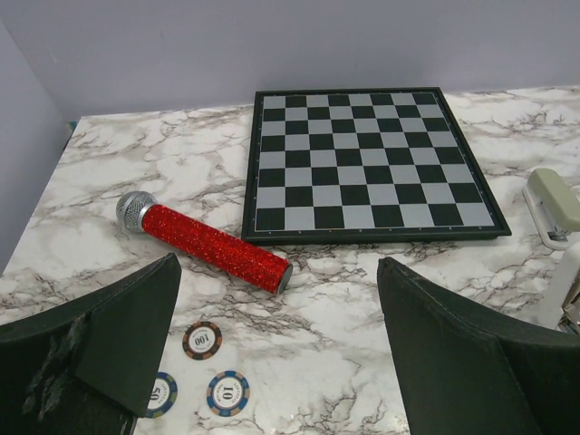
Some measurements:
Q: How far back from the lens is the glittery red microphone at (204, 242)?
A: It's 39.6 centimeters away.
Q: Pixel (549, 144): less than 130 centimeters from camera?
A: Yes.
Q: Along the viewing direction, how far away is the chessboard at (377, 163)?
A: It's about 49.0 centimeters away.
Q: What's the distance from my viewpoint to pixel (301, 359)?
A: Somewhere near 34.8 centimeters.
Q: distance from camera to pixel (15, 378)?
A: That's 6.2 centimeters.
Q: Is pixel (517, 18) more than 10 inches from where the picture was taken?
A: Yes.
